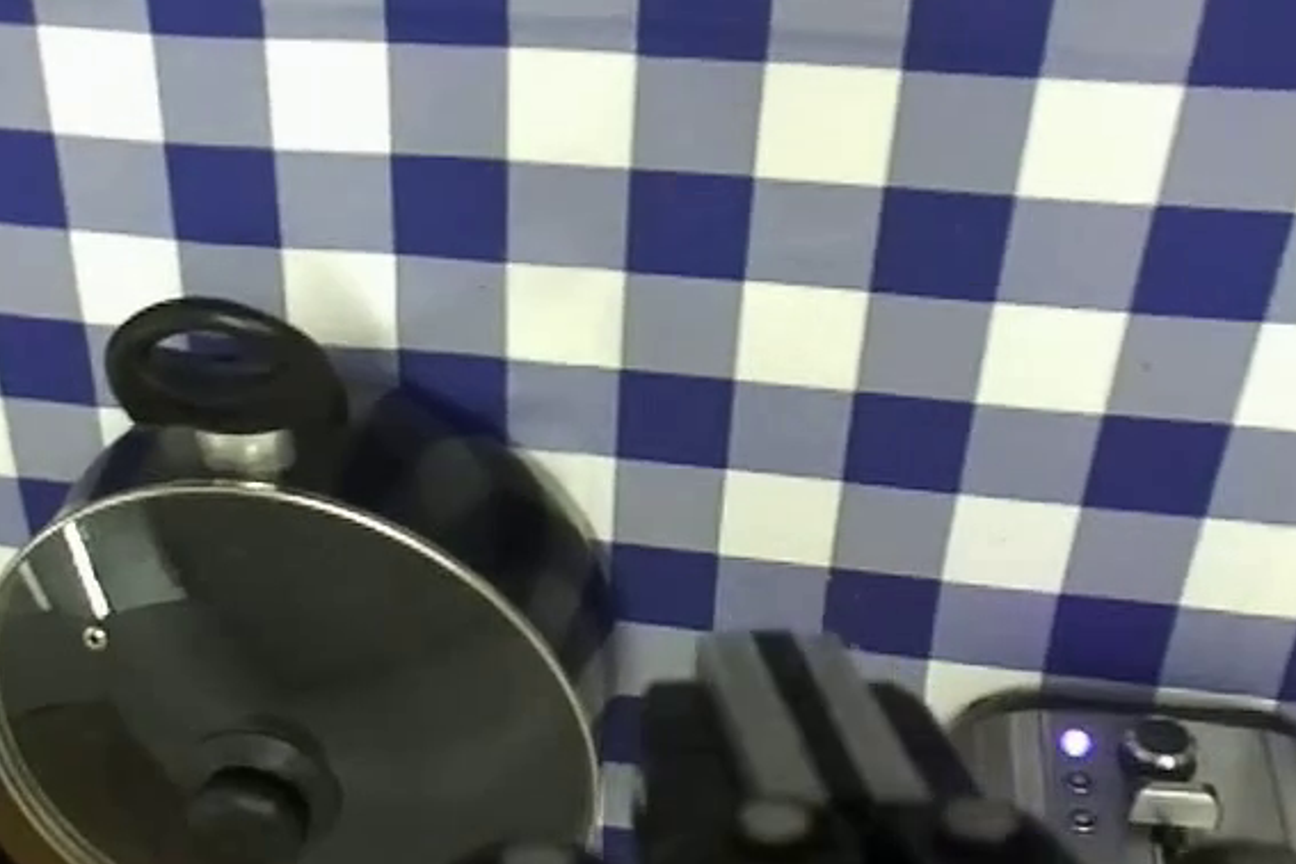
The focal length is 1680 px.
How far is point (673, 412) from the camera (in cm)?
65.5
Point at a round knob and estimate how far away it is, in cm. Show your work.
Pixel: (248, 808)
Endpoints: (186, 807), (308, 828)
Size in the image = sqrt((308 - 186)**2 + (828 - 807)**2) = 124 px
Actual size ~ 5.0 cm
Depth = focal length * actual size / size in the image = 1680 * 5.0 / 124 = 67.7 cm
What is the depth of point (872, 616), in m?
0.693
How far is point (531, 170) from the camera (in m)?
0.607
